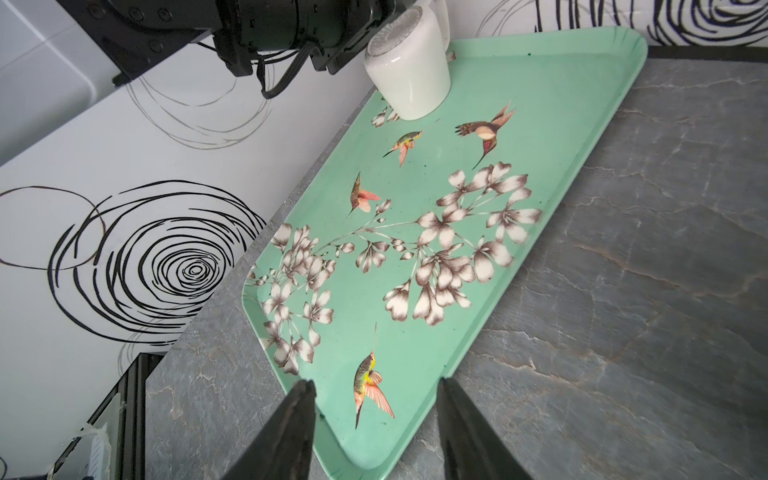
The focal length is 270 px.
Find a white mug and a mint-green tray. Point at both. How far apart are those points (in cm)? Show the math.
White mug: pixel (406, 64), depth ≈ 29.6 cm
Mint-green tray: pixel (564, 75), depth ≈ 27.0 cm
Difference across the image ≈ 15.8 cm
Depth difference = 29.6 - 27.0 = 2.6 cm
Straight-line distance = sqrt(difference across the image^2 + depth difference^2) = sqrt(15.8^2 + 2.6^2) = 16.0 cm
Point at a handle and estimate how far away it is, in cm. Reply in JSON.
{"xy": [441, 22], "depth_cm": 30.4}
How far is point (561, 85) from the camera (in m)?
0.267
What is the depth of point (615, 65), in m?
0.245
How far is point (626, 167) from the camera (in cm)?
21.0
